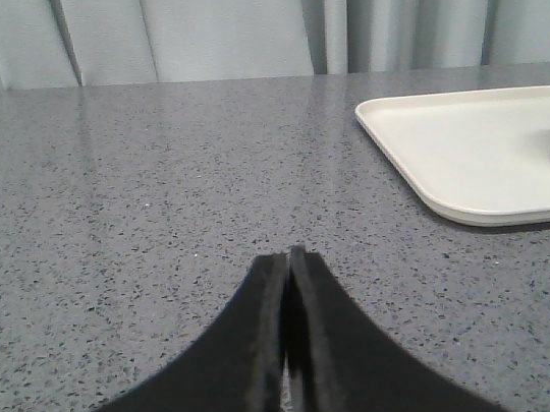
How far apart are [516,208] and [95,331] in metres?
0.239

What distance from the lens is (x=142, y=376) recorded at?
20.0 cm

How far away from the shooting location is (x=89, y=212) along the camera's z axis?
31.8 centimetres

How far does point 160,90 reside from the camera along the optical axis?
0.561 meters

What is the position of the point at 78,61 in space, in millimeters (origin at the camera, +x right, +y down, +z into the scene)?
(-224, -165, 570)

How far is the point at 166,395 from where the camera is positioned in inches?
2.44

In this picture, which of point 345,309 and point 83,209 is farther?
point 83,209

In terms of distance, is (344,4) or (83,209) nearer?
(83,209)

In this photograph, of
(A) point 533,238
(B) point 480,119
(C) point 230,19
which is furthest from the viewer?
(C) point 230,19

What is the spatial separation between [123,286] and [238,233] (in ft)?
0.226

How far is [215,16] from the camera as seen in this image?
1.833 feet

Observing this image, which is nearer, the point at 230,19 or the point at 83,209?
the point at 83,209

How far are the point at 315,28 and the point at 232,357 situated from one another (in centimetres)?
56.5

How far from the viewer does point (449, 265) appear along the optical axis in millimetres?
252

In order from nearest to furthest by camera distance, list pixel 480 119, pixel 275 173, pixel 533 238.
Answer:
pixel 533 238 → pixel 275 173 → pixel 480 119

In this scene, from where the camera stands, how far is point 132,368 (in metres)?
0.204

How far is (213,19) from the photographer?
560 millimetres

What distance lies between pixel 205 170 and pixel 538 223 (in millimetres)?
220

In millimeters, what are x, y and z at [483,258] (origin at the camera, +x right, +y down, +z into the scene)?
(106, 27, 256)

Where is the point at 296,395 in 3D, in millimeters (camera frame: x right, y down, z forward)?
(4, 34, 93)

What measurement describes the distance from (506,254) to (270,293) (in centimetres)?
20.3

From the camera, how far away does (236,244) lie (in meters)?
0.277

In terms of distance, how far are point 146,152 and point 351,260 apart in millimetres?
214
